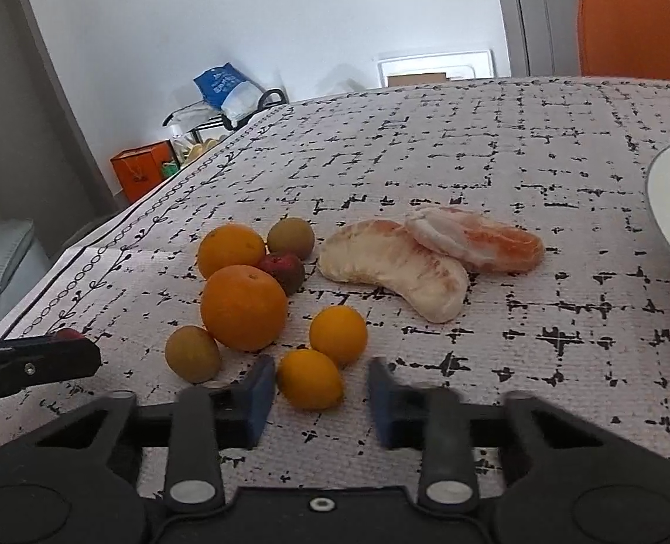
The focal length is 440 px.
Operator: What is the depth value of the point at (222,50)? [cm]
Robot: 183.0
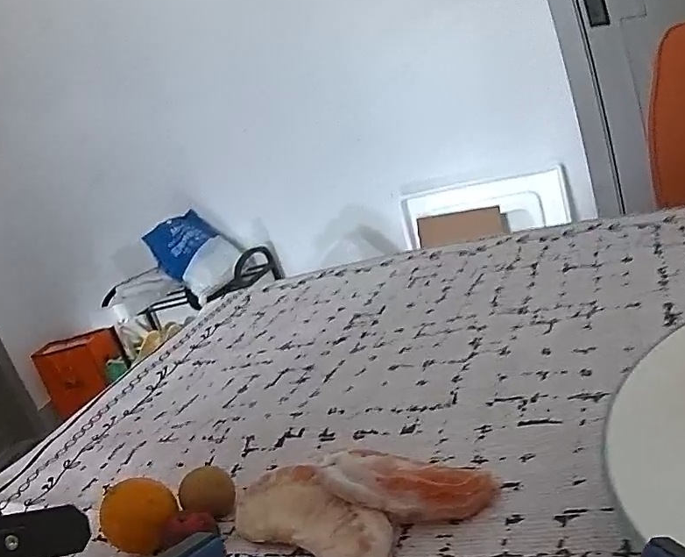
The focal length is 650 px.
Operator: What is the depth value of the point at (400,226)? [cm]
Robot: 191.1
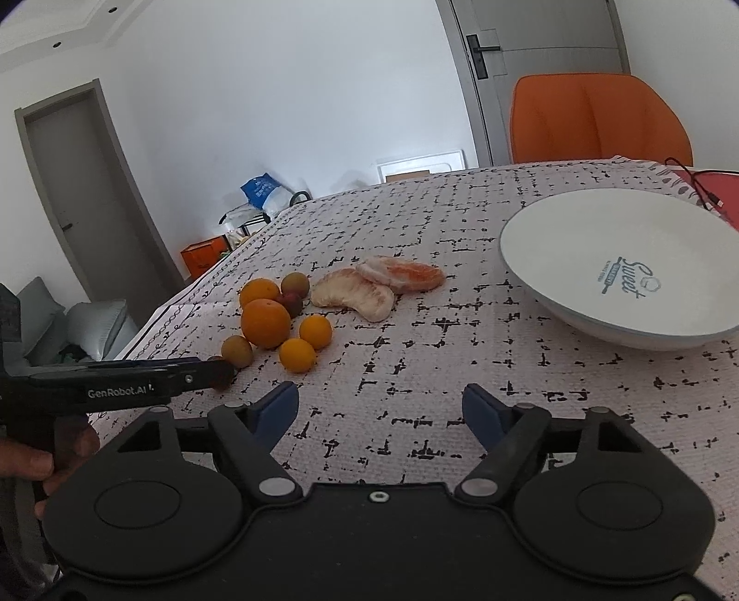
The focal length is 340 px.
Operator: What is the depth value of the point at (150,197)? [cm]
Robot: 227.9
